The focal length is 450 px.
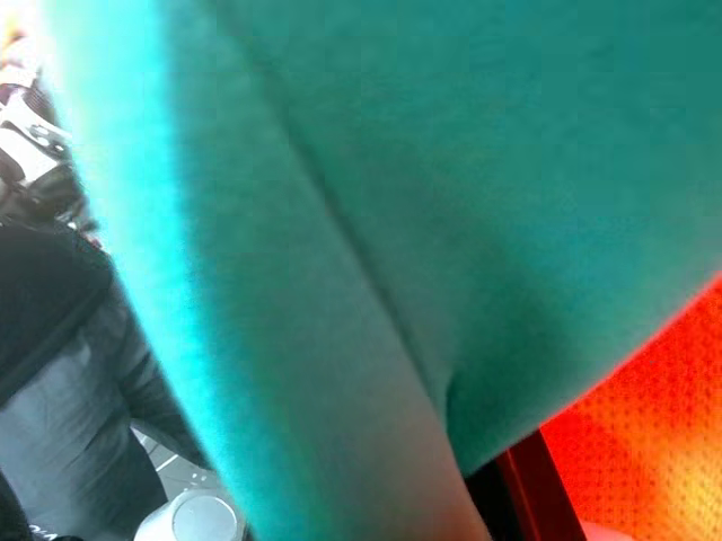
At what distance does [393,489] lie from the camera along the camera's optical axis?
0.179ft

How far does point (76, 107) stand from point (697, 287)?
0.094m

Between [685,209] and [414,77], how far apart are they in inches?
1.82

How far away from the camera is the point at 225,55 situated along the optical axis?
5.2cm

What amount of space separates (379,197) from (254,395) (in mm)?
30

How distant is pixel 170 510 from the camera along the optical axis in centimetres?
37.0

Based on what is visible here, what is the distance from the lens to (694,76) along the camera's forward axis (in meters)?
0.063

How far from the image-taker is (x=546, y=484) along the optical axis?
0.218 ft

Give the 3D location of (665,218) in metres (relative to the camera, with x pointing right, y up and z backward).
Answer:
(0.047, 0.008, -0.067)

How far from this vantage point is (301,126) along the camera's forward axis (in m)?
0.056

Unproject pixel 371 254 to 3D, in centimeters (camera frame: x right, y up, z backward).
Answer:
(0.2, 0.2, -6.0)

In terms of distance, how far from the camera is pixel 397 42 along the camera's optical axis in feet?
0.184

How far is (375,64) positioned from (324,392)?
0.042m

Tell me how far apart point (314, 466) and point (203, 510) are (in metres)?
0.396

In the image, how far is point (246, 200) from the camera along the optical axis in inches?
2.09

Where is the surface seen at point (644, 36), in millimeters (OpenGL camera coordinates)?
(40, 33, -61)

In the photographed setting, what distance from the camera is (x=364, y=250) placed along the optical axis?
6.0cm
